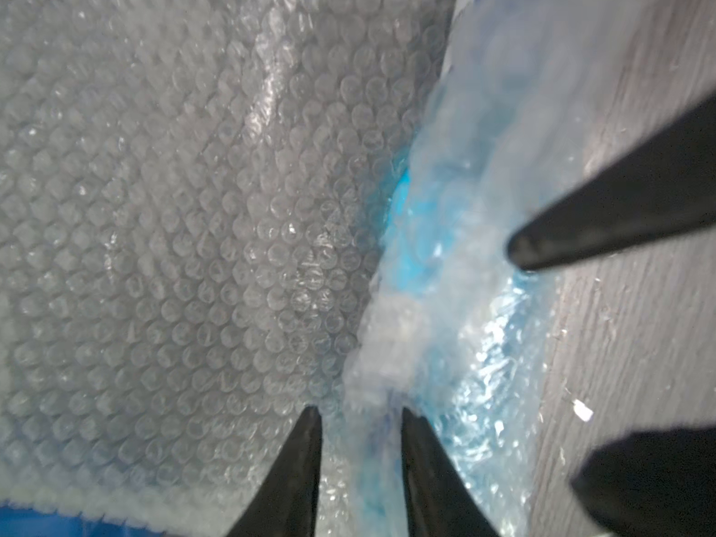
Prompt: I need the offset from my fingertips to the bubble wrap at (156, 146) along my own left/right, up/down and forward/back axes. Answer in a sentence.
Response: Shift 8.2 cm to the left, 6.9 cm up and 6.9 cm forward.

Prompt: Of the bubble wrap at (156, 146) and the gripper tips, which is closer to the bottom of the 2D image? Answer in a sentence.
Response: The gripper tips are closer to the bottom edge than the bubble wrap at (156, 146).

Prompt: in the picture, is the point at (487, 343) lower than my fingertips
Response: No.

